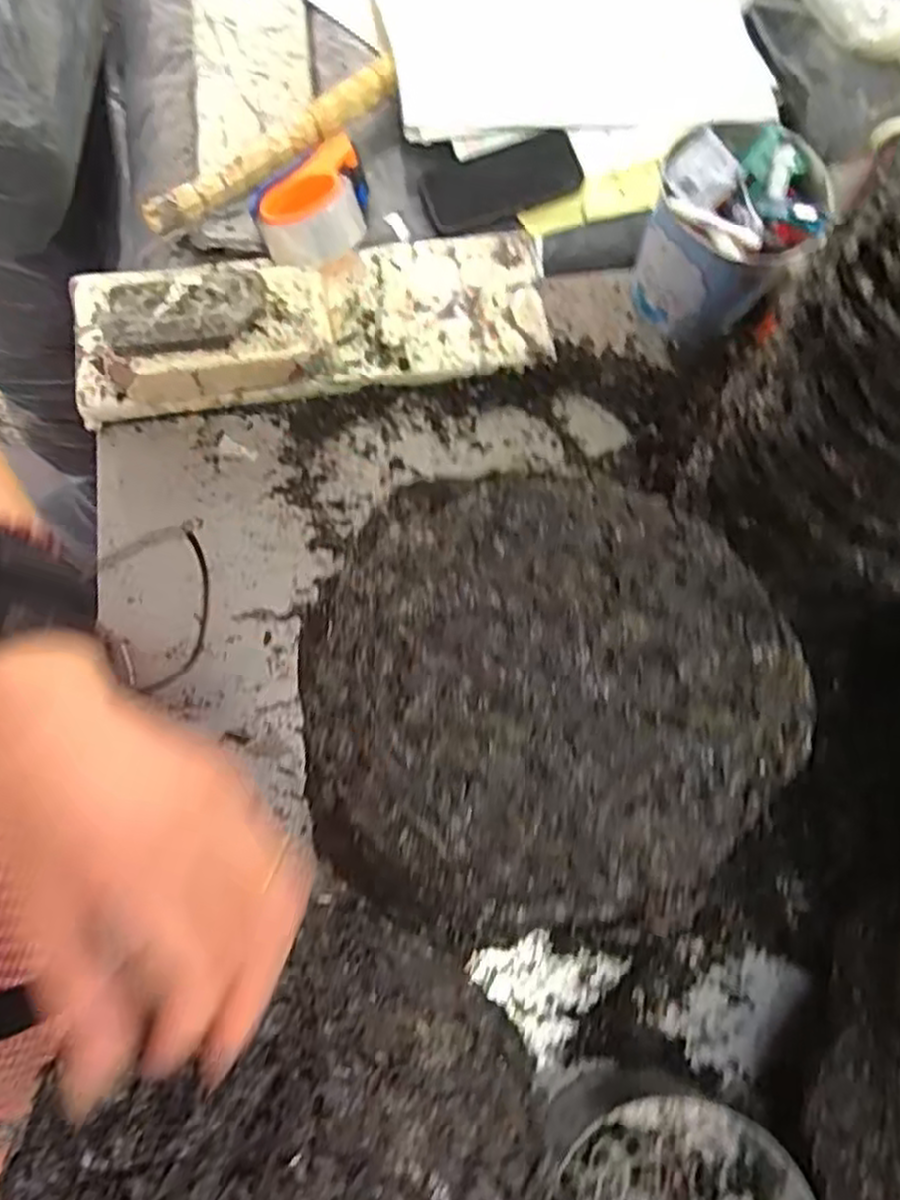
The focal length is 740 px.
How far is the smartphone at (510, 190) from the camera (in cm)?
78.5
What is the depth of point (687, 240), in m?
0.665
